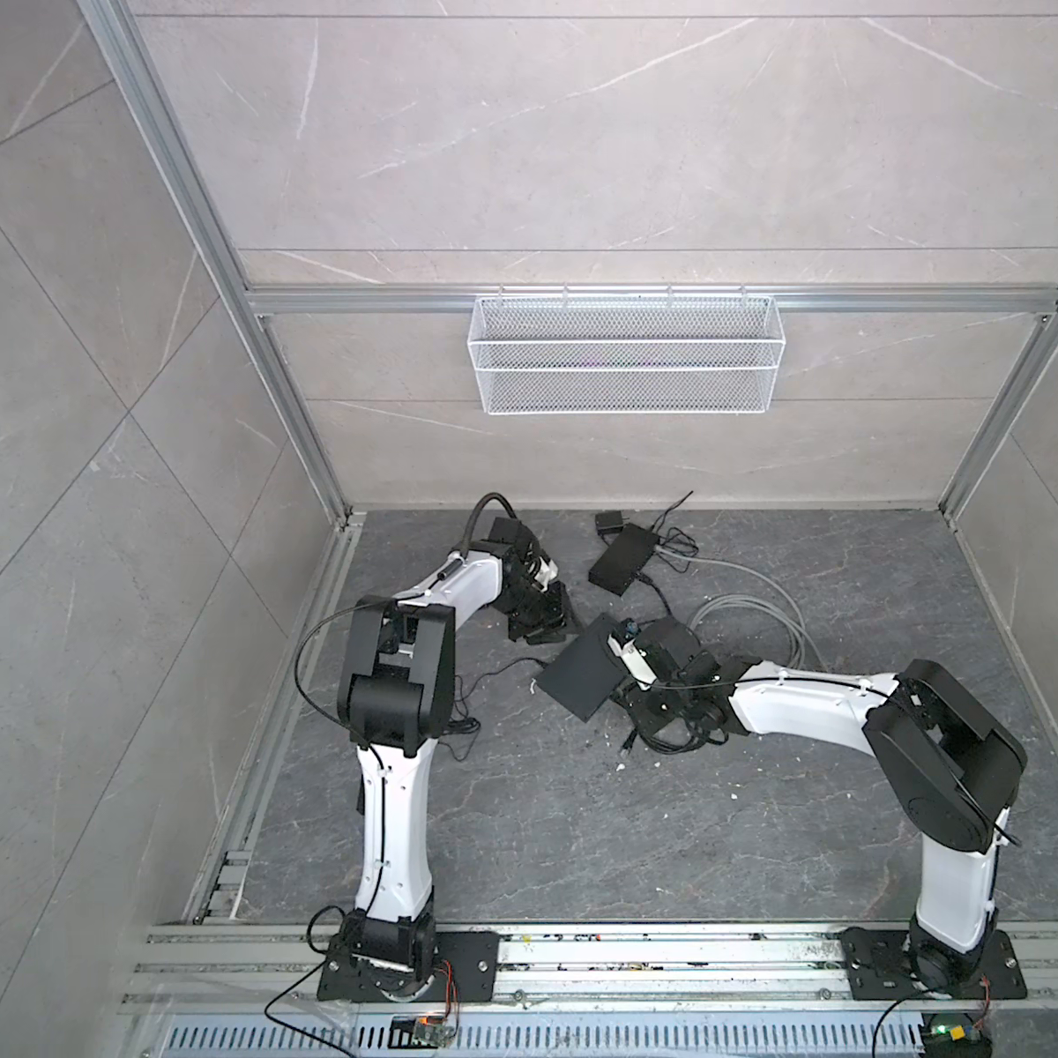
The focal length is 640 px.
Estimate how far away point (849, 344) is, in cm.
101.5
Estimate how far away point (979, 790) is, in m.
0.497
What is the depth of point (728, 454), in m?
1.186
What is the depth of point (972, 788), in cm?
49.7
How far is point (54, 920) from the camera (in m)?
0.642
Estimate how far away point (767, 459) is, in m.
1.194
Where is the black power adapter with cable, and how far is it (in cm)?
(608, 523), 120.0 cm
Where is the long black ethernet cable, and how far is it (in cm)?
(639, 574), 112.3 cm
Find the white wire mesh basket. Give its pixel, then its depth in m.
(521, 366), 0.959 m
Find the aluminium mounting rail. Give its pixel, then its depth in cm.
(176, 967), 75.7 cm
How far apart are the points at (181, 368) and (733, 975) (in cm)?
101.1
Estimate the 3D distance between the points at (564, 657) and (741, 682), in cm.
40.5
